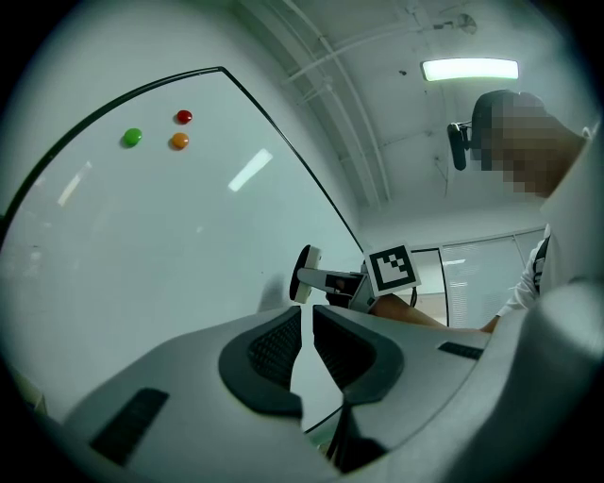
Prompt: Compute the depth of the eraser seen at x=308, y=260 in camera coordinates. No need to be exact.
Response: 0.26 m

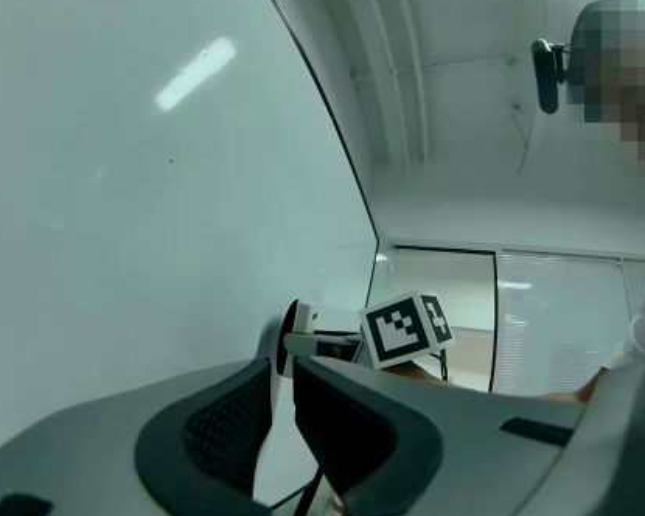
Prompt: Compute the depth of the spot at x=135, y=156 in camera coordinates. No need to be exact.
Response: 0.15 m

